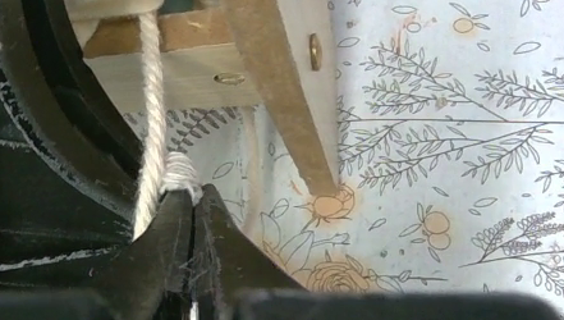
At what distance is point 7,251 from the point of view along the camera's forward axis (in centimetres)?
13.8

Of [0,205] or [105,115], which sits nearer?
[0,205]

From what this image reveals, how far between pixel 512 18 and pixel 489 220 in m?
0.098

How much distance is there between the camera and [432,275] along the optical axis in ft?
0.809

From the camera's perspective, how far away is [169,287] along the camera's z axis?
0.259 feet

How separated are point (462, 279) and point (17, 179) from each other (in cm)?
18.6

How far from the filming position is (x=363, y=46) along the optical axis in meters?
0.284

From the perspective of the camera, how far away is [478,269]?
24.5cm

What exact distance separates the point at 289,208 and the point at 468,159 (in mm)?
82

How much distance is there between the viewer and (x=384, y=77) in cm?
27.7

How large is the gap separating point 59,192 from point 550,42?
231mm

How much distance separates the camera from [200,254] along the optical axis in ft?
0.317

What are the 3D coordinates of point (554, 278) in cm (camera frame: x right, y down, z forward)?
(10.6, 4.6, 24.0)

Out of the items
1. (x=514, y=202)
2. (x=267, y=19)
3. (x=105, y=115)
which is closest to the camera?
(x=267, y=19)

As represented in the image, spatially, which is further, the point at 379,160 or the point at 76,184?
the point at 379,160

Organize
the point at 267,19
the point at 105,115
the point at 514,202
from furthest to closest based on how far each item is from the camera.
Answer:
the point at 514,202
the point at 105,115
the point at 267,19

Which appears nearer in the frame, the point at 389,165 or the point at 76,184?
the point at 76,184

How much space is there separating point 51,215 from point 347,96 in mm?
173

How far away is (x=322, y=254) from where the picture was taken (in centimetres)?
25.6

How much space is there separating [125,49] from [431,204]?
155mm

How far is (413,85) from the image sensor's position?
0.898 feet

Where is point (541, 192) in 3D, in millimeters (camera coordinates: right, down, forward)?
(107, 13, 250)

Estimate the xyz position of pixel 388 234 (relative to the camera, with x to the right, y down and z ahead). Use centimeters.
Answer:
(4.5, 3.2, 25.5)
